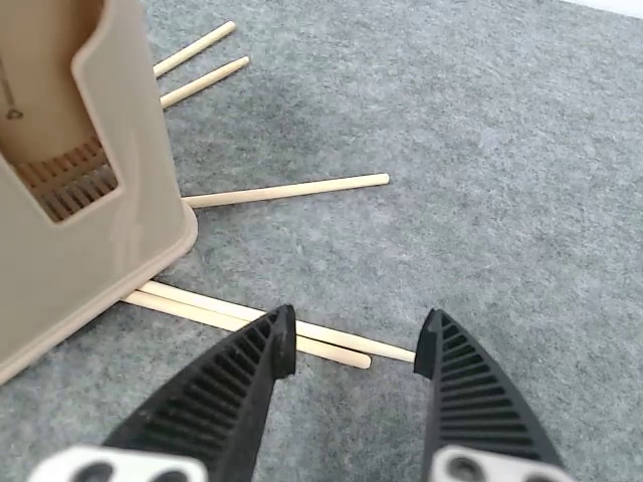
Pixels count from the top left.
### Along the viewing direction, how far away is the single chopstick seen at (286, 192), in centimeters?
23 centimeters.

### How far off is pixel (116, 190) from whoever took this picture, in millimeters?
149 millimeters.

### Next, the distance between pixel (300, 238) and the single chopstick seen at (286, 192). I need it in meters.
0.03 meters.

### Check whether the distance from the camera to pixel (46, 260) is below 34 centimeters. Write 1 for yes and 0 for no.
1

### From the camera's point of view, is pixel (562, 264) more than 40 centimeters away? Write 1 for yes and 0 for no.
0

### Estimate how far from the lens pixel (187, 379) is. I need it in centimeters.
9 centimeters.

